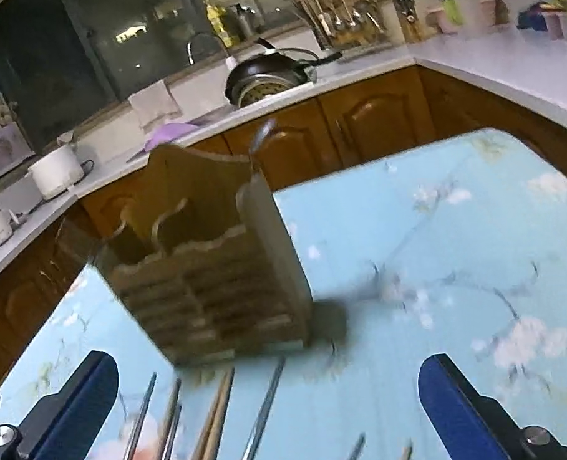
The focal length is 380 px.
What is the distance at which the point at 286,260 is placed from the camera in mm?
303

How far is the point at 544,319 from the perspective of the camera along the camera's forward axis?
0.22 metres

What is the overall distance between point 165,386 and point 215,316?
92 millimetres

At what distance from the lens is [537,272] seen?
260 mm

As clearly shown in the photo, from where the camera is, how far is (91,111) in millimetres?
2002

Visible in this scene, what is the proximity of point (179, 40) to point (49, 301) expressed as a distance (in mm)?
1430

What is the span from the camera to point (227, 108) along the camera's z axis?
5.631ft

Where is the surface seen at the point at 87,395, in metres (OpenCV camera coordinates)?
(-0.051, 0.043, 0.083)

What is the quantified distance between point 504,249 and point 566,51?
0.66 m

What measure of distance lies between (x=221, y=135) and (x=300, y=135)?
0.908 ft

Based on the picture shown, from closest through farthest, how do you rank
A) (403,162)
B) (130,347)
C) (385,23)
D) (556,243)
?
(556,243) → (130,347) → (403,162) → (385,23)

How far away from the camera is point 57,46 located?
1825 mm

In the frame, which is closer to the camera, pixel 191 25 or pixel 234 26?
pixel 234 26

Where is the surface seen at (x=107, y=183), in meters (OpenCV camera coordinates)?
(-0.706, -0.193, 1.432)

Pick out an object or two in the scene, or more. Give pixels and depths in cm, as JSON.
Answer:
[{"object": "floral blue tablecloth", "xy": [476, 255], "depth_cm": 30.9}, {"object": "wooden utensil holder", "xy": [214, 262], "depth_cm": 27.4}]

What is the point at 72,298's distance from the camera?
591mm

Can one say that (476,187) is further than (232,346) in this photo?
Yes

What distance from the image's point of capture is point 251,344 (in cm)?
31.5
